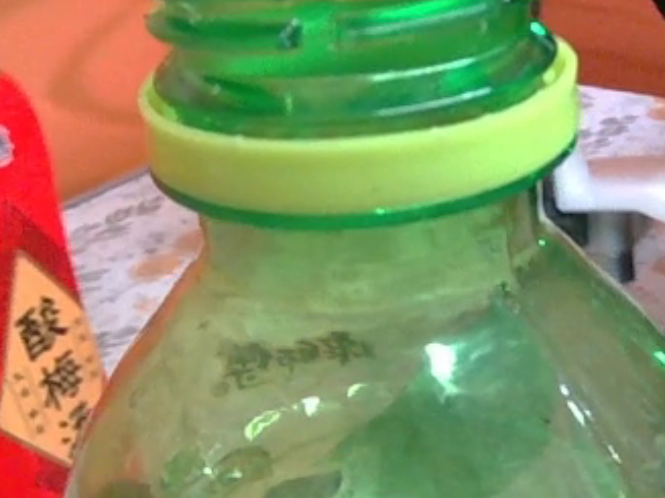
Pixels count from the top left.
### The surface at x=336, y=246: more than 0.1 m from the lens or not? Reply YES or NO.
NO.

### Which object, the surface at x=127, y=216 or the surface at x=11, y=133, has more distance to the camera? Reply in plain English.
Ranking the surface at x=127, y=216 and the surface at x=11, y=133 by depth, the farther comes out as the surface at x=127, y=216.

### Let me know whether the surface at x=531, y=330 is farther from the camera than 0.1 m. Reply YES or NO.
NO.

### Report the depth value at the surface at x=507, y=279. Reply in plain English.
The camera sees the surface at x=507, y=279 at a depth of 0.074 m.

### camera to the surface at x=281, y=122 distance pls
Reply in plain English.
As far as I can tell, the surface at x=281, y=122 is 0.069 m from the camera.

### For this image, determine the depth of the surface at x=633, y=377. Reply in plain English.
In camera coordinates, the surface at x=633, y=377 has a depth of 0.077 m.

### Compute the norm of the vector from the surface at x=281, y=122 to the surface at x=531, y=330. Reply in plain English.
The vector from the surface at x=281, y=122 to the surface at x=531, y=330 has a length of 0.030 m.

